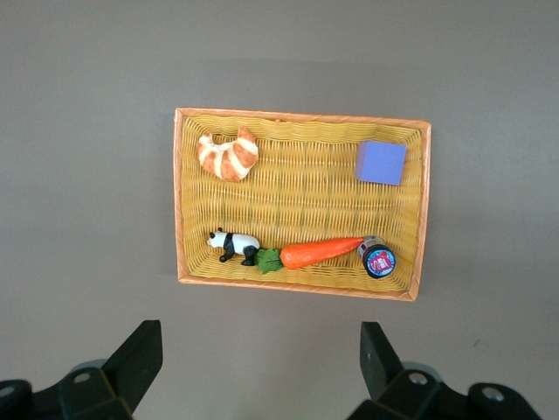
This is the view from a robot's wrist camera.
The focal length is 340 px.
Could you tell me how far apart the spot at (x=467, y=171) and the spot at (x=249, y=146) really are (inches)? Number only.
14.5

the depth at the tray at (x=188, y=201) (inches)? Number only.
22.3

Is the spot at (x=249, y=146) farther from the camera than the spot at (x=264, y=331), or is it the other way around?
spot at (x=264, y=331)

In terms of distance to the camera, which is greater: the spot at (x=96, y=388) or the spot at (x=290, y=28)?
spot at (x=290, y=28)

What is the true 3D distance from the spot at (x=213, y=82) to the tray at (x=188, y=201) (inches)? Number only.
8.1

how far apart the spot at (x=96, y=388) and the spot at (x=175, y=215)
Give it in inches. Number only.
18.3

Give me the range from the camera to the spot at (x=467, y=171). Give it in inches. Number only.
22.4

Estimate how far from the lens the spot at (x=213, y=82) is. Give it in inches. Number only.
22.6

